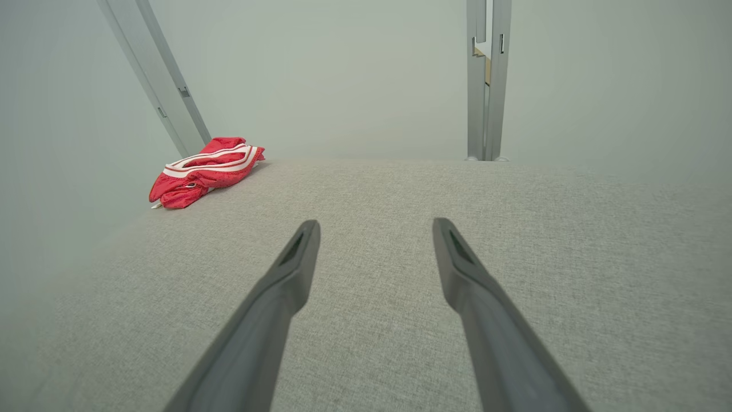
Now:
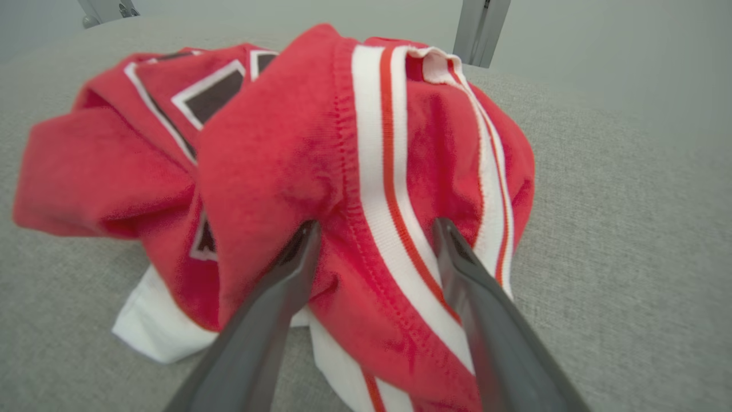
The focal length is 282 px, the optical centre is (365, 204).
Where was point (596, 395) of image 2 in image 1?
[601, 335]
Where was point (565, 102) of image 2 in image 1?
[556, 175]
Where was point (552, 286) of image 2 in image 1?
[563, 283]
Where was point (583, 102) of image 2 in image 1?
[570, 173]
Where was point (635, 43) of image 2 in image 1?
[612, 117]
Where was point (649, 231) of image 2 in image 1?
[624, 245]
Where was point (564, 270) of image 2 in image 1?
[569, 274]
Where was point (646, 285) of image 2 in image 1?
[625, 275]
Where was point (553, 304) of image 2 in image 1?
[565, 292]
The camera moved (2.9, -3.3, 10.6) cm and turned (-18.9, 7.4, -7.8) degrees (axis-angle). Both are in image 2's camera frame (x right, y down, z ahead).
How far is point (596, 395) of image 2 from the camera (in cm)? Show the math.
Match in image 1: (601, 335)
Lens distortion: too large to triangulate
Depth by eye ≈ 9.8 cm
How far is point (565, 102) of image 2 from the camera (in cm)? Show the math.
Match in image 1: (556, 175)
Lens distortion: small
Corrected for the turn = (556, 175) rotated by (18.9, -7.4, 7.8) degrees = (527, 106)
Disparity in x = 527 - 565 = -38 px
Pixels from centre = 527 - 365 = 162 px
Depth = (focal length · move right - pixels from centre · move ahead) / disparity = (282 · 2.9 - 162 · 10.6) / (-38) = (817.8 - 1717.2) / (-38) = -899.4 / (-38) = 23.7 cm
